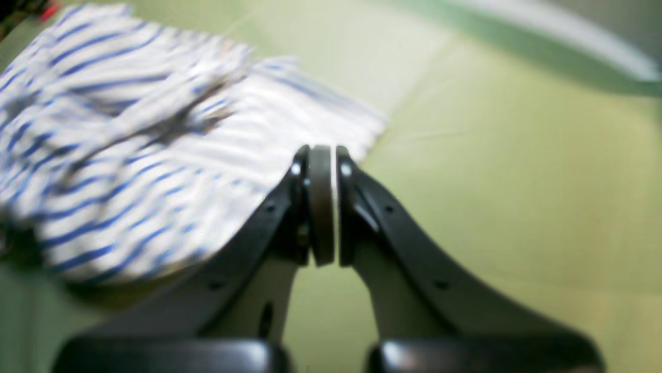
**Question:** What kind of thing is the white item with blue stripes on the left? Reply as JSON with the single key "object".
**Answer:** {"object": "piece of fabric, possibly a garment"}

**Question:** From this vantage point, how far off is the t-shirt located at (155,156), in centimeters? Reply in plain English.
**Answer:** About 24.4 cm.

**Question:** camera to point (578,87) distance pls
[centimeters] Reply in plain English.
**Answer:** 33.1 cm, roughly.

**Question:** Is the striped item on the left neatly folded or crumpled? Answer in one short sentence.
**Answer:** It is crumpled.

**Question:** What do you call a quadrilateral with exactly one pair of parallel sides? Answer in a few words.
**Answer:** A trapezoid (trapezium in British English)

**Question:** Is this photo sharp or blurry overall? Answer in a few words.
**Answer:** Blurry overall

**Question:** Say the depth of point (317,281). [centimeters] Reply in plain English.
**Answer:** It's 22.1 cm away.

